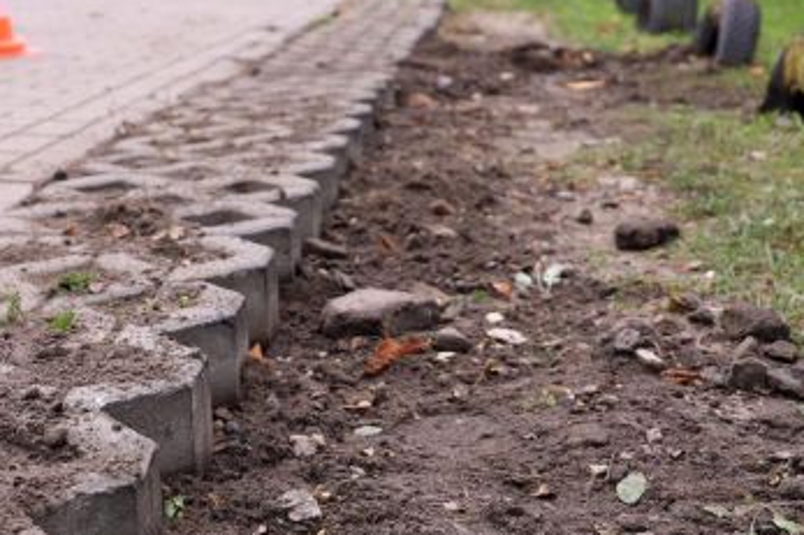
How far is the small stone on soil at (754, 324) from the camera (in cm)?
301.6
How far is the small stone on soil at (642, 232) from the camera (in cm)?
381.6
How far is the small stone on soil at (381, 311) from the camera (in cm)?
322.7
